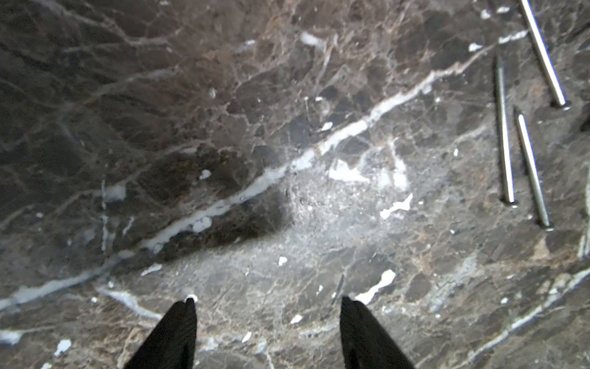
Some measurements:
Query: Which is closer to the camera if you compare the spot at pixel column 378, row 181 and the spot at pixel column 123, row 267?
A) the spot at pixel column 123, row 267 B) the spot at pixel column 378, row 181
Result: A
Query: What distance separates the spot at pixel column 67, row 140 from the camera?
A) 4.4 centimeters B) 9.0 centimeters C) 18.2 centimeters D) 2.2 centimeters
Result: B
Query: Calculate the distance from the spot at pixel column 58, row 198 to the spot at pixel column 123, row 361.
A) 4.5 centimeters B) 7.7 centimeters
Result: B
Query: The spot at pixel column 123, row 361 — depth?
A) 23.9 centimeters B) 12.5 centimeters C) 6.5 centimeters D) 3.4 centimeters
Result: B
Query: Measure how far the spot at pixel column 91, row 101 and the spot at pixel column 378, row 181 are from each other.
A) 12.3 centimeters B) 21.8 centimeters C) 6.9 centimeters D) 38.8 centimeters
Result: A
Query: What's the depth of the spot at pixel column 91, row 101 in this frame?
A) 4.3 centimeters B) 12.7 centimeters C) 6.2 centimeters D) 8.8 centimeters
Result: D
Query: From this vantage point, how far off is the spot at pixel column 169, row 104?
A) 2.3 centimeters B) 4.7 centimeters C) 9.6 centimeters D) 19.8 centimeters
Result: C
